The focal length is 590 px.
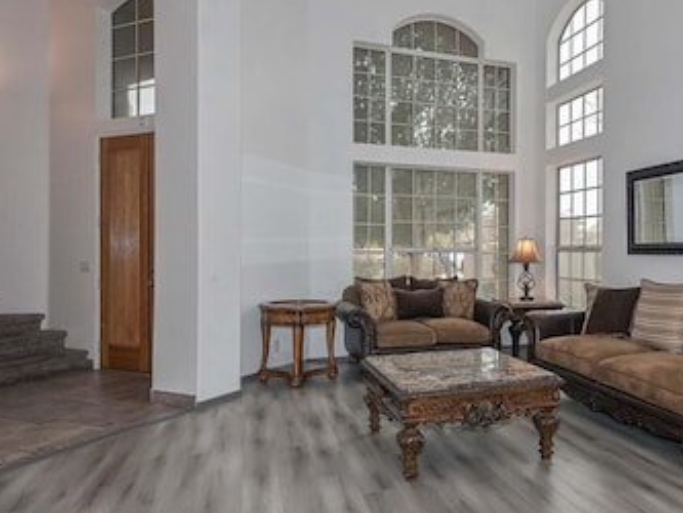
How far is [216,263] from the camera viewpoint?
489 centimetres

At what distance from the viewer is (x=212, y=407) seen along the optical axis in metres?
4.79

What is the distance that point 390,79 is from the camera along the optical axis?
684cm

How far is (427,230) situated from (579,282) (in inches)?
73.7

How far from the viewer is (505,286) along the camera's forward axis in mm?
7103

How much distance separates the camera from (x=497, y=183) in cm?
713

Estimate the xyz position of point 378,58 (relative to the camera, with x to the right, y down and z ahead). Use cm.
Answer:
(47, -229, 681)

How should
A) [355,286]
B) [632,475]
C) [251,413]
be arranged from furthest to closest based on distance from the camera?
[355,286] > [251,413] > [632,475]

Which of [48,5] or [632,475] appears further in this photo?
[48,5]

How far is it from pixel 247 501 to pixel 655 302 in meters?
3.22

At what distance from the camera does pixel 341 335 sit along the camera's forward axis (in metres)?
6.48

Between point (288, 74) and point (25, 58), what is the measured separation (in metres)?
2.76

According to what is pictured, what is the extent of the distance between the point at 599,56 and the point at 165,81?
4147 millimetres

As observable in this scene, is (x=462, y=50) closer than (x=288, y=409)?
No

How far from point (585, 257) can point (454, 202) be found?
1.72 meters

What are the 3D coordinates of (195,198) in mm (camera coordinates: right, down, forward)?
(-1048, -446, 4763)

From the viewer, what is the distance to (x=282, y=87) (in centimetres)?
608

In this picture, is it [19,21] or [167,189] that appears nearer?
[167,189]

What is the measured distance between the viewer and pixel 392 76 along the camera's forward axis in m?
6.87

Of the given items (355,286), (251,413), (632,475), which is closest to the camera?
(632,475)

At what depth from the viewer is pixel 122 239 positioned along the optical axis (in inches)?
249

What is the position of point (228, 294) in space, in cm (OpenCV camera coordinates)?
(-85, 30, 500)

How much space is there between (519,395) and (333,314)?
2.54 m
